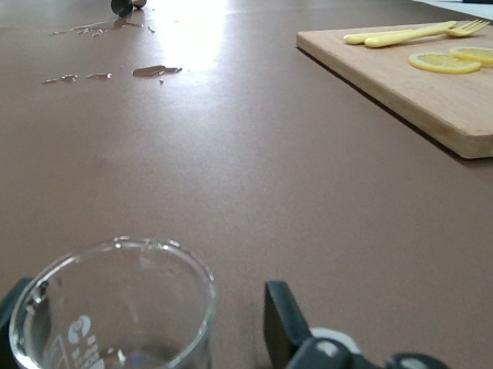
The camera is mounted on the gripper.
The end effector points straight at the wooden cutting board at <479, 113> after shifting 215 mm to the right and 61 mm up.
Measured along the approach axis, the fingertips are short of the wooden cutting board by 132 mm.
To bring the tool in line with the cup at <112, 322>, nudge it left.
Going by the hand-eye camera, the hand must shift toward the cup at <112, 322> down.
